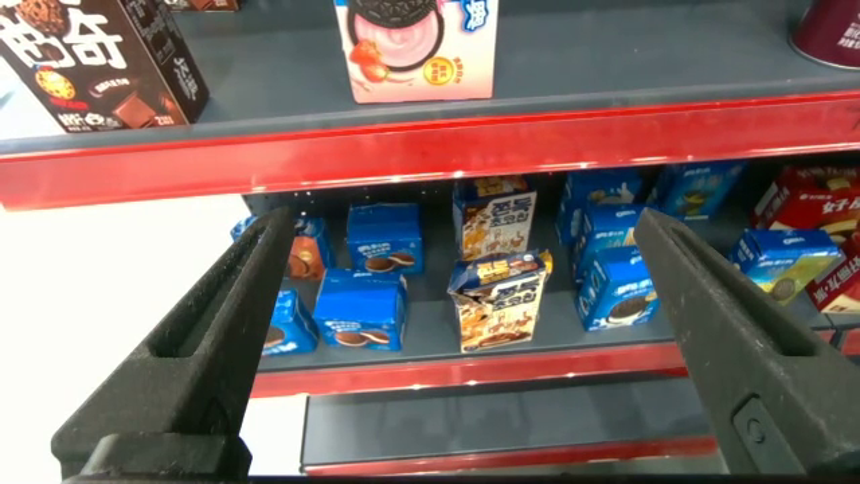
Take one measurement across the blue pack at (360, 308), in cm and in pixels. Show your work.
Physical size ~ 10.2 cm
Edge pixels: (357, 346), (363, 272)
Apparent size = sqrt((363 - 357)**2 + (346 - 272)**2) = 74 px
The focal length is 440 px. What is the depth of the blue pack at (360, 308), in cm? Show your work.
Distance from the camera = focal length * physical size / apparent size = 440 * 10.2 / 74 = 60.6 cm
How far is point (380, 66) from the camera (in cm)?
27.5
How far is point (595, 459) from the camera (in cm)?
93.4
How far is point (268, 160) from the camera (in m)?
0.29
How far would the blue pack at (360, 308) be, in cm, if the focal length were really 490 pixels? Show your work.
Distance from the camera = focal length * physical size / apparent size = 490 * 10.2 / 74 = 67.5 cm
